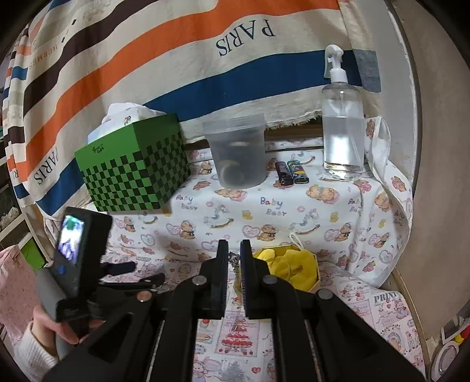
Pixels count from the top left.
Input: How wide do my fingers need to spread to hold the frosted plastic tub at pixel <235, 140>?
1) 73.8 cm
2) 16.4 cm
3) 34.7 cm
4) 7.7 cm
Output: 4) 7.7 cm
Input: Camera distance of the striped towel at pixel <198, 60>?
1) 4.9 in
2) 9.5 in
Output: 2) 9.5 in
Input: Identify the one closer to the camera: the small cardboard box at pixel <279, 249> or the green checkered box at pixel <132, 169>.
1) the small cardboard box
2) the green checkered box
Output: 2) the green checkered box
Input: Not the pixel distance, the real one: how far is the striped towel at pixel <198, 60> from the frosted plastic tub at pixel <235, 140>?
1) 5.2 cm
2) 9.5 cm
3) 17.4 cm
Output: 3) 17.4 cm
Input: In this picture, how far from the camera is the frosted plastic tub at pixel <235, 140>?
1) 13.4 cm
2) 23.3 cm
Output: 2) 23.3 cm
